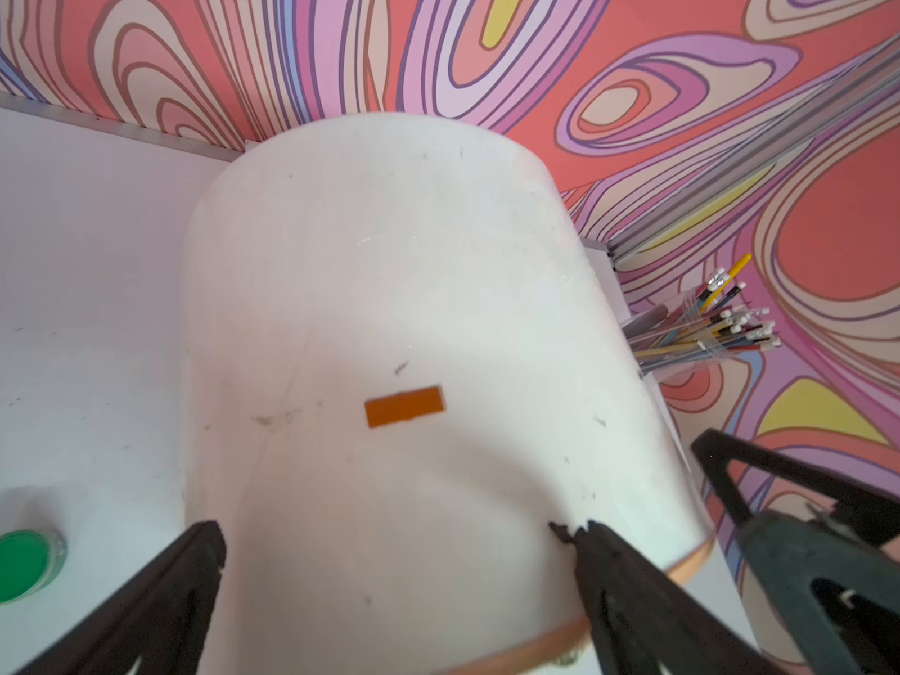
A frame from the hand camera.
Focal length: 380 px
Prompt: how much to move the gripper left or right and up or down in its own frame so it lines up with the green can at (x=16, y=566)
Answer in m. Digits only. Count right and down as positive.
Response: -0.207, 0.111

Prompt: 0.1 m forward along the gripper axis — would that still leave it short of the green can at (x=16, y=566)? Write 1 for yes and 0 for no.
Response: 0

